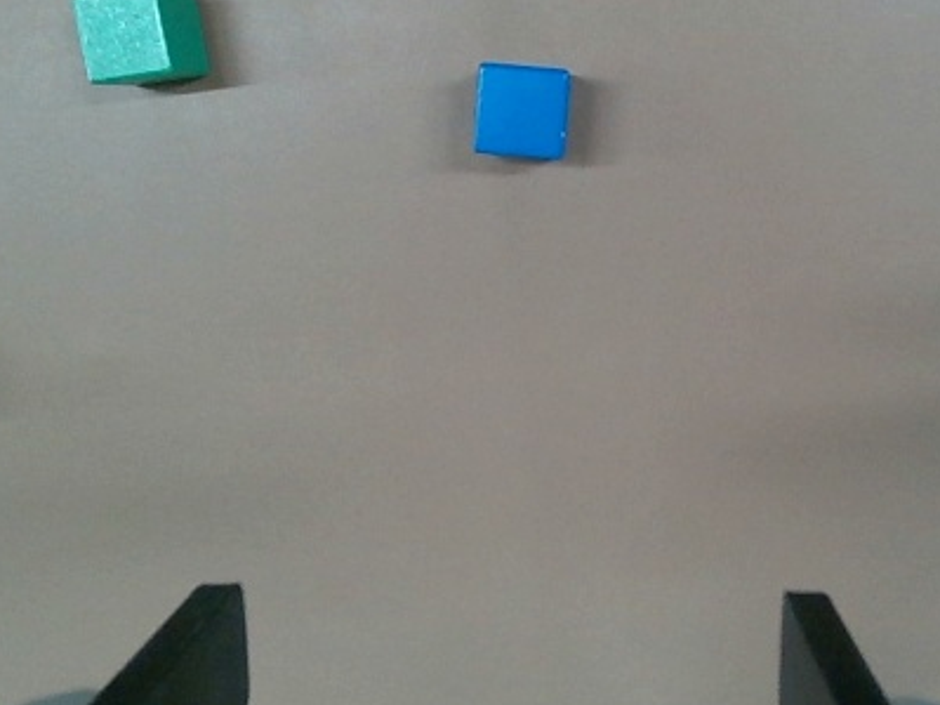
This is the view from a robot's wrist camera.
How much jaw opening does the blue block at 521,100 require? Give it in mm. Return JSON.
Answer: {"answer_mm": 49}
Please report the distance between the lens and the blue block at 521,100. Give it in mm. Return JSON.
Answer: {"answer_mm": 496}
What depth would a depth sensor at the camera report for the green block at 140,29? Give it in mm. Return JSON.
Answer: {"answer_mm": 501}
